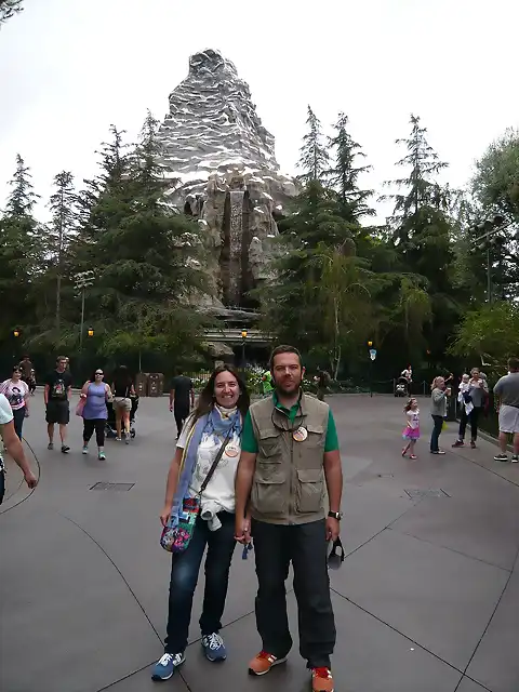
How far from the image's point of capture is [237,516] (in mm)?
3039

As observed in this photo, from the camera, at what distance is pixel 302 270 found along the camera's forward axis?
1425 inches

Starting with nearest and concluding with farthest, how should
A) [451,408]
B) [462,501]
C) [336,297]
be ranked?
[462,501], [451,408], [336,297]

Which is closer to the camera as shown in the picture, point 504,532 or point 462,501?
point 504,532

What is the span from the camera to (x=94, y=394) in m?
9.97

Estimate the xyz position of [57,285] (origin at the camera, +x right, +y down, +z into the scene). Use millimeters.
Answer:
(-14071, -4187, 39438)

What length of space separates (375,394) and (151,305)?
14.3m

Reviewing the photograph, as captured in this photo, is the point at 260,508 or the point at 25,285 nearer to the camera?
the point at 260,508

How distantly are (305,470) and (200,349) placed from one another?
108ft

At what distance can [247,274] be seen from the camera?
50.2 metres

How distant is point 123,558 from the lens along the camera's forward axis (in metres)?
5.02

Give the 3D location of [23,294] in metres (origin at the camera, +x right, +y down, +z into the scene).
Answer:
(-18.29, -3.98, 43.75)

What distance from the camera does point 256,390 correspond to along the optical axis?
25.9 metres

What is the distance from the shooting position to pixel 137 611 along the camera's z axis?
394 centimetres

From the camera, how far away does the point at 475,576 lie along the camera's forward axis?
4684 mm

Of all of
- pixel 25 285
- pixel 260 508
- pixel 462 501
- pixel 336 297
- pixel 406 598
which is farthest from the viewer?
pixel 25 285

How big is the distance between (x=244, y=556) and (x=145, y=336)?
95.5 feet

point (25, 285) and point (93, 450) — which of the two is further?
point (25, 285)

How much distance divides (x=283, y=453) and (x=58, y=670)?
176cm

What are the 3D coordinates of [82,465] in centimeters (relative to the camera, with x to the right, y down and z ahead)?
(-295, 200, 944)

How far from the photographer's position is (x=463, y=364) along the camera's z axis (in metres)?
36.0

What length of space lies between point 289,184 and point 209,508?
5267 centimetres

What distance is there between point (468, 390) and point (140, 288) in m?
27.6
